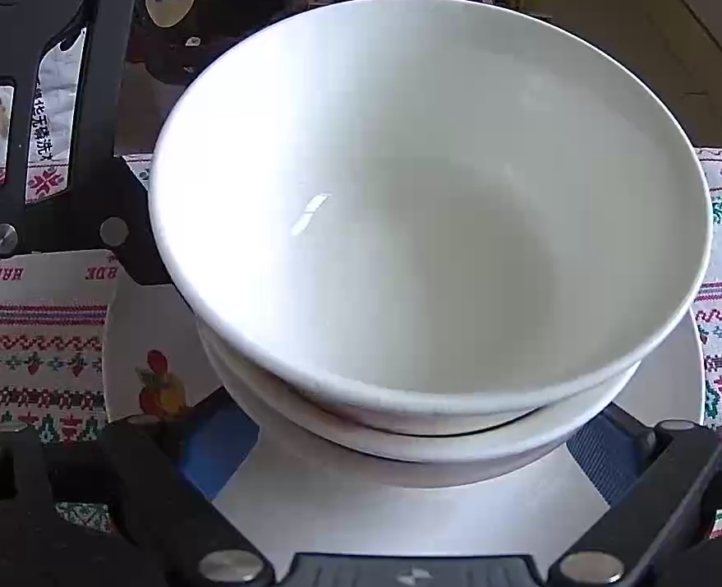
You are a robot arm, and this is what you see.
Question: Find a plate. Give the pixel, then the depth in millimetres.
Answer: [673, 383], 174 mm

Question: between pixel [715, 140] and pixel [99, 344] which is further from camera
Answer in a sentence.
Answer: In terms of distance to the camera, between pixel [715, 140] and pixel [99, 344] the larger belongs to pixel [715, 140].

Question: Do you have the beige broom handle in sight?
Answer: No.

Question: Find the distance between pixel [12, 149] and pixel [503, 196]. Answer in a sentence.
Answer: A string stretched from pixel [12, 149] to pixel [503, 196] would measure 119 mm.

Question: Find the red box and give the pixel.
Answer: I don't see the red box anywhere in the frame.

